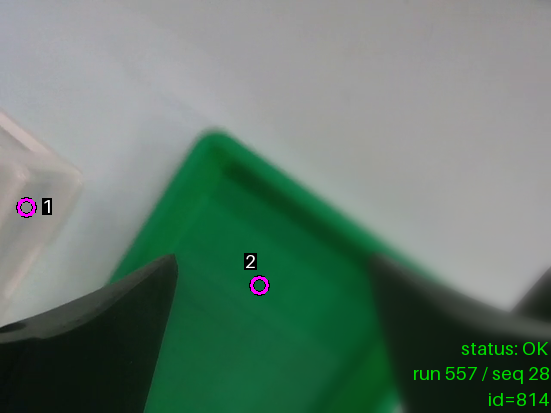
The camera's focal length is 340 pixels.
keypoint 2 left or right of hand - left
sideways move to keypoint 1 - 0.227m left
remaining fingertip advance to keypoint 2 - 0.071m
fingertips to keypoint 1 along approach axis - 0.109m
